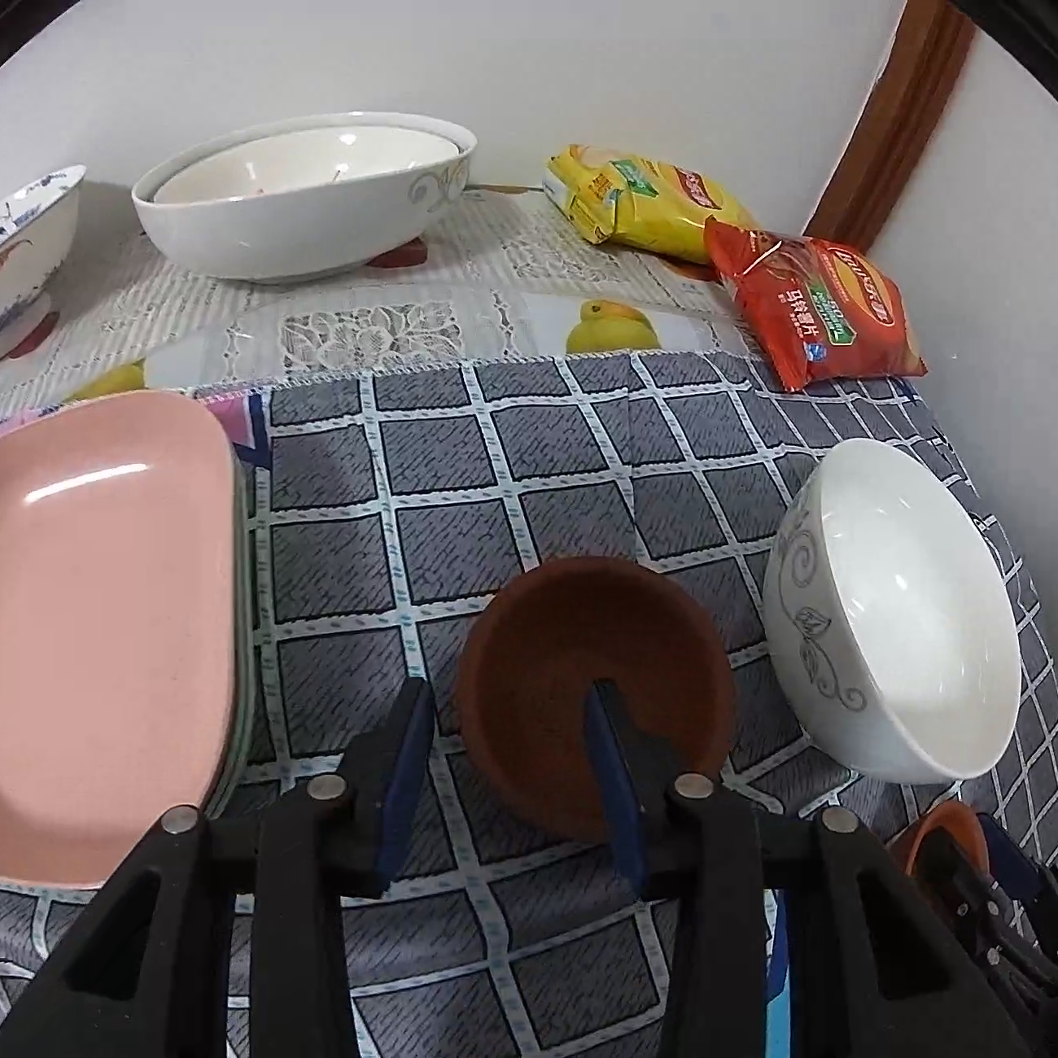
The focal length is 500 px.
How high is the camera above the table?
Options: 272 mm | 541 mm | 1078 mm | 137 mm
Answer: 137 mm
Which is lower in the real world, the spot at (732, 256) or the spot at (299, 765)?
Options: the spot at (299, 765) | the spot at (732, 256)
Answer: the spot at (299, 765)
